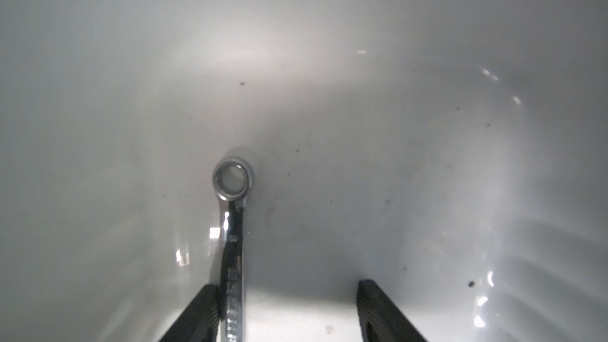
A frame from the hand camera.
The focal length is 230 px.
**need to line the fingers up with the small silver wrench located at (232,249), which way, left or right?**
left

